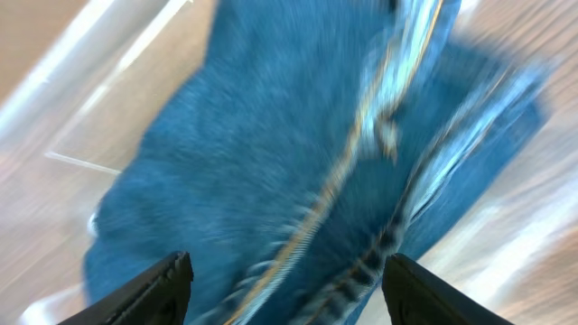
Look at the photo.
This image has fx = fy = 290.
The camera is separated from the spot at pixel (552,162) by 9.6 in.
Between the spot at pixel (25,208) and the spot at pixel (556,178), the one closer to the camera is the spot at pixel (556,178).
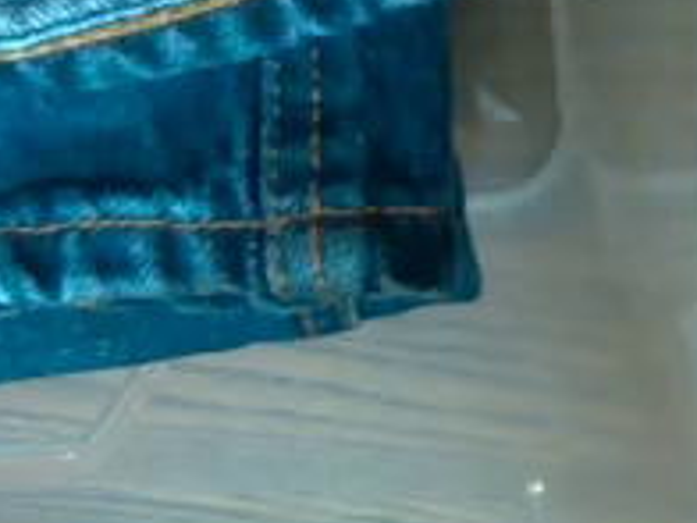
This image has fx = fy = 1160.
The camera is separated from the spot at pixel (496,58) by 9.7 in.
